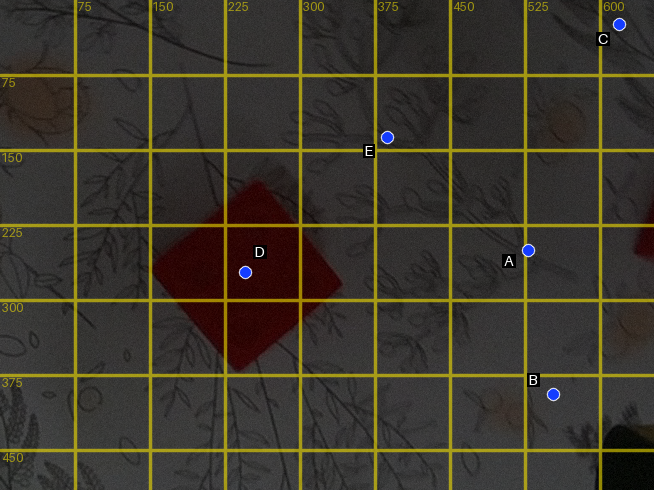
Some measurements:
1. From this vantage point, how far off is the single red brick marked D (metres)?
Roughly 0.145 m
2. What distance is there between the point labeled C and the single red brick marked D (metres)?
Roughly 0.122 m
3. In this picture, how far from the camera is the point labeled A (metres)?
Roughly 0.182 m
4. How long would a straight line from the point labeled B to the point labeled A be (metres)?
Roughly 0.040 m
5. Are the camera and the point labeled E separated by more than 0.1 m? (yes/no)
Yes
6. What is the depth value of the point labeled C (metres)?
Roughly 0.182 m
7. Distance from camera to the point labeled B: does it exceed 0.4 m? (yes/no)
No
